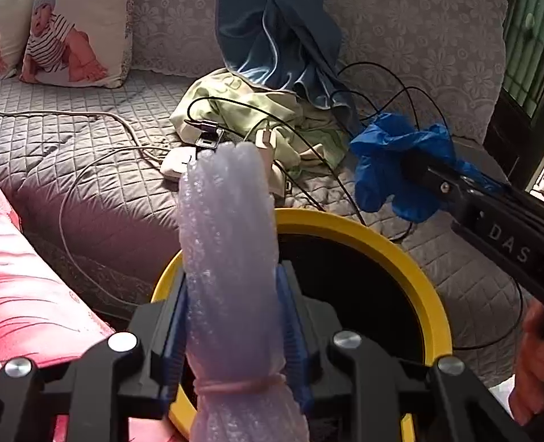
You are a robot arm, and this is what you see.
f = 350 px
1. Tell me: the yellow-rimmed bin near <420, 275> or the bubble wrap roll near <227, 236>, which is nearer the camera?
Going with the bubble wrap roll.
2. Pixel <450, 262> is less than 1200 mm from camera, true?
Yes.
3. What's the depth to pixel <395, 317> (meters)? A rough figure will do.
It's 0.35 m away.
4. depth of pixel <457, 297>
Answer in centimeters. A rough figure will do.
About 45 cm.
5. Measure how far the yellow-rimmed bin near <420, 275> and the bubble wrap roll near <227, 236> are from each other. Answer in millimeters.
Around 295 mm, point to point.
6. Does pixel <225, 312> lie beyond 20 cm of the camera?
No.
